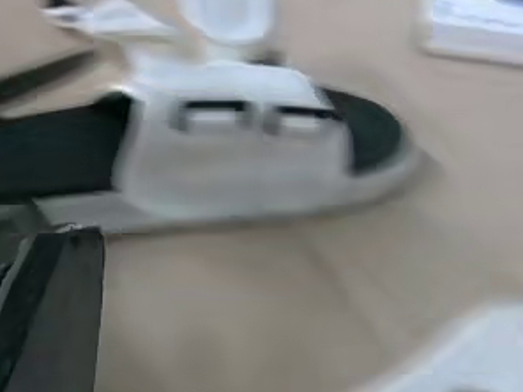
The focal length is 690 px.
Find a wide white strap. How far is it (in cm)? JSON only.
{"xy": [234, 140], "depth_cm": 30.4}
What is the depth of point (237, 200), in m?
0.324
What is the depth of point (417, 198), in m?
0.363
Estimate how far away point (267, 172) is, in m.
0.318
